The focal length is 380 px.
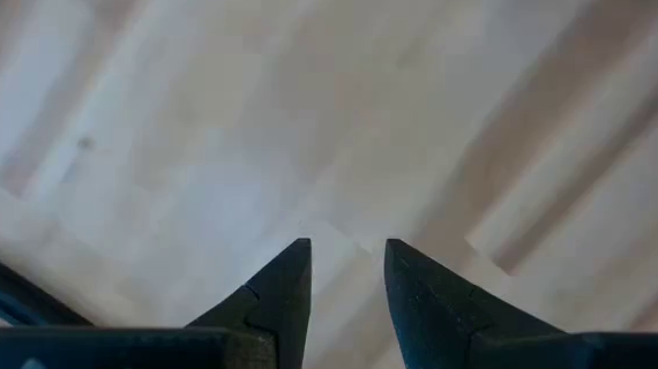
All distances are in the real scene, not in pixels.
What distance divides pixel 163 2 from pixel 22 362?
255 mm

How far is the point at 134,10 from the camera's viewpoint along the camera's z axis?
239 mm

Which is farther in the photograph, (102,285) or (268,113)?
(102,285)

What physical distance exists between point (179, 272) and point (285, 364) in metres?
0.231

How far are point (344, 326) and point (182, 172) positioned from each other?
0.161 meters

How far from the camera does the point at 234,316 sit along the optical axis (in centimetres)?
6.1

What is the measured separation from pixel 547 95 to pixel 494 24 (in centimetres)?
5.8

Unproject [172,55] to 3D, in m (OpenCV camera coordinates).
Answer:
(-0.103, -0.085, 0.243)

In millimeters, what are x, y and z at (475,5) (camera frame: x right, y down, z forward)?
(92, -113, 238)

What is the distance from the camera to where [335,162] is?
255 millimetres

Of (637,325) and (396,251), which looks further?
(637,325)

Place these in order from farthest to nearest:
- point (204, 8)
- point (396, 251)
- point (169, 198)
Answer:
point (169, 198)
point (204, 8)
point (396, 251)

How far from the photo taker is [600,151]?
253 millimetres

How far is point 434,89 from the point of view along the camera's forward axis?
0.246m

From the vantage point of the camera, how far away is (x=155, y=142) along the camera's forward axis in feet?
0.830

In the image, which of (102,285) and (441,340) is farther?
(102,285)

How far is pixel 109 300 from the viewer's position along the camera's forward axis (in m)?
0.273

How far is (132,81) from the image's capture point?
0.246 m

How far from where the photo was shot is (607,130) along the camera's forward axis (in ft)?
0.822

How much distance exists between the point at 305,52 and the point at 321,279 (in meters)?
0.157

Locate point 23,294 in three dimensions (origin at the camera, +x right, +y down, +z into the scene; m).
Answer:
(-0.226, 0.082, 0.266)

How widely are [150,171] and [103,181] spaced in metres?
0.036

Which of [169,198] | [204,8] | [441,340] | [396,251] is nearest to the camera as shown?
[441,340]
